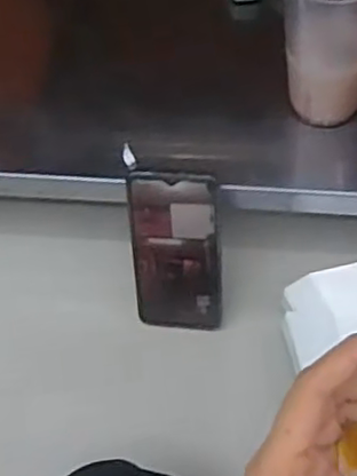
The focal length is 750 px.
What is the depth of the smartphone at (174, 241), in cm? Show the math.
Opposite edges: (171, 173), (179, 327)
True span parallel to the image plane ~ 13.4 cm
Apparent span = sqrt((179 - 171)**2 + (327 - 173)**2) = 154 px
Depth = focal length * true span / apparent span = 750 * 13.4 / 154 = 65.3 cm
